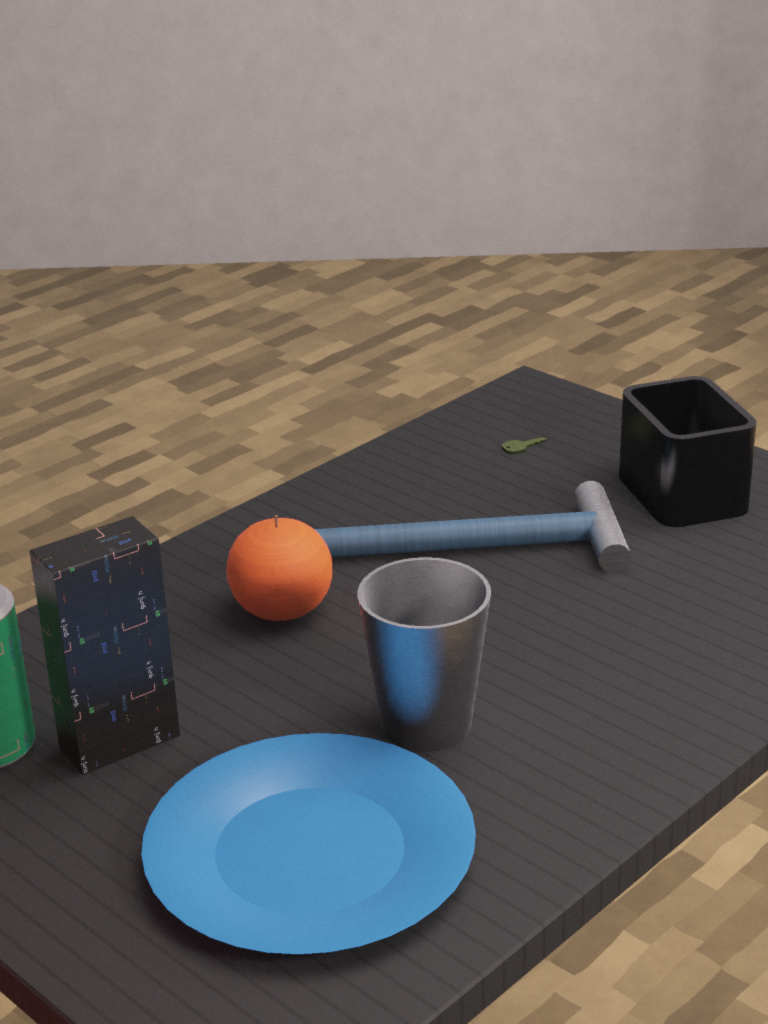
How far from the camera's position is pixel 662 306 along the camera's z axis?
3785mm

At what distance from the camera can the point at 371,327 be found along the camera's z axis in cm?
372.5

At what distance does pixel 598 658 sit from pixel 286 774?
0.887ft

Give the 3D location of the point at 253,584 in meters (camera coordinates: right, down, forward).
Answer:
(-0.100, 0.056, 1.282)

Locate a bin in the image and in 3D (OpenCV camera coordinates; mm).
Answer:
(690,462), at (258, -42, 1405)

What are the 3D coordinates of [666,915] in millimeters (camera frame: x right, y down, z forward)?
(352, 502, 2077)

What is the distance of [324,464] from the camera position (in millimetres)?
1554

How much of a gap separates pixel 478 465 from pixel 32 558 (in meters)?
0.549

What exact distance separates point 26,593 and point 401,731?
5.664 ft

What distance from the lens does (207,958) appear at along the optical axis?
100.1cm

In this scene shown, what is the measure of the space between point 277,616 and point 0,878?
1.051 ft

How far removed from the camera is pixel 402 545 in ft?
4.571

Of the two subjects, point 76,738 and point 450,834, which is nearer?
point 450,834

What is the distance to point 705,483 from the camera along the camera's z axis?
1.420 metres

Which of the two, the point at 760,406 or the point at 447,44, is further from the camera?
the point at 447,44

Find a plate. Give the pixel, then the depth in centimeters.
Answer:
(308, 843), 108.3 centimeters

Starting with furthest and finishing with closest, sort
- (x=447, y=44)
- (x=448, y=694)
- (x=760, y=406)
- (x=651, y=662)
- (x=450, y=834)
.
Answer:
(x=447, y=44)
(x=760, y=406)
(x=651, y=662)
(x=448, y=694)
(x=450, y=834)

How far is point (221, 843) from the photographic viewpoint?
1085 millimetres

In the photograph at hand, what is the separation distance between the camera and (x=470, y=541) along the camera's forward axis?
139.7 cm
